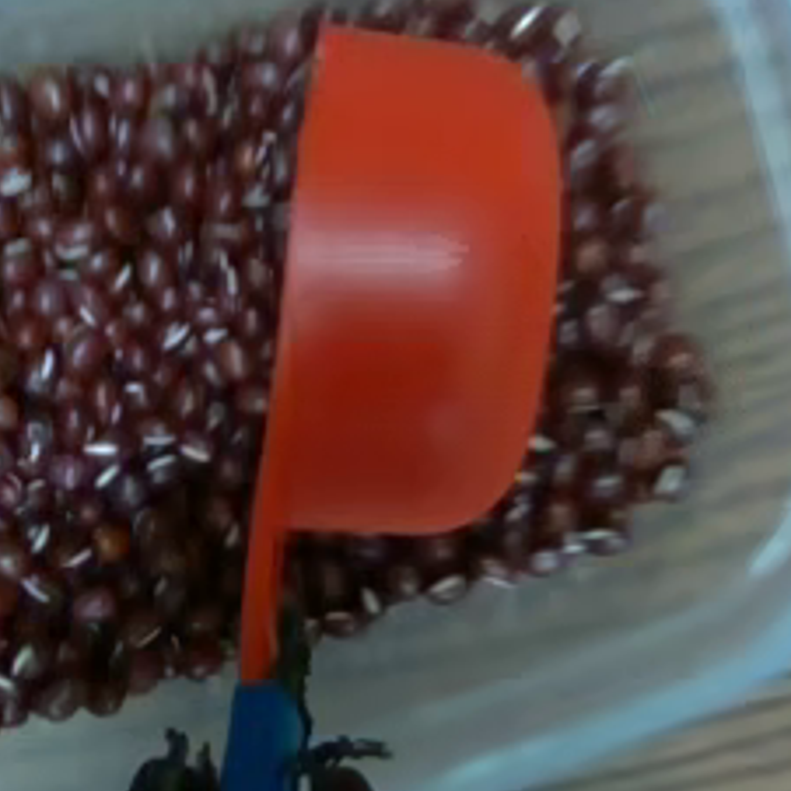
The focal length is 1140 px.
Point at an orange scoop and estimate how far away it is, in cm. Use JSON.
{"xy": [425, 201], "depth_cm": 11.4}
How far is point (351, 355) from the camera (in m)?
0.116
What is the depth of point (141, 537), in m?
0.162
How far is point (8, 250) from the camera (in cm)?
15.5
